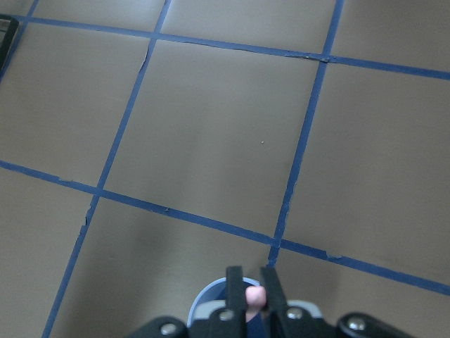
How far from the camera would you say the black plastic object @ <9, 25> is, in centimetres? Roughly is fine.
51cm
